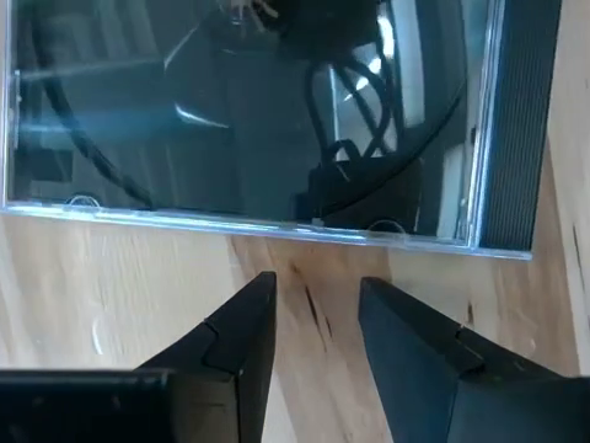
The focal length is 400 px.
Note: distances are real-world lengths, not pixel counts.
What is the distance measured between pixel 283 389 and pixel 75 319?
0.067 meters

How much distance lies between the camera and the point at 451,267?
106 millimetres

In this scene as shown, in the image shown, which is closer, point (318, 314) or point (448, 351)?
point (448, 351)

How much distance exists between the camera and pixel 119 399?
0.110 ft

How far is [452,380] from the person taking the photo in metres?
0.061

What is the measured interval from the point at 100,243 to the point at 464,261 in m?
0.106

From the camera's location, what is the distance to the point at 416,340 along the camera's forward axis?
73 mm

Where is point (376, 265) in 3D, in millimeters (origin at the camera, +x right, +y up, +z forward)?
(22, -12, 109)

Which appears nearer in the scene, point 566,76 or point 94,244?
point 566,76

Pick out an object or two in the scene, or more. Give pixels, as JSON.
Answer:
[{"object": "dark-spined case", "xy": [251, 111]}]

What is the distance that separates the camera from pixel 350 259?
0.110m

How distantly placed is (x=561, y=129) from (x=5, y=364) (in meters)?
0.176

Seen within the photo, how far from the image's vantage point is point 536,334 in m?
0.102

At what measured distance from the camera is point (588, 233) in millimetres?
100

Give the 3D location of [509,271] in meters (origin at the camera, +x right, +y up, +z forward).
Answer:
(0.056, -0.013, 0.103)

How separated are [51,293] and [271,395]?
7.5 centimetres

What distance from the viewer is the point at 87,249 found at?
0.396 ft
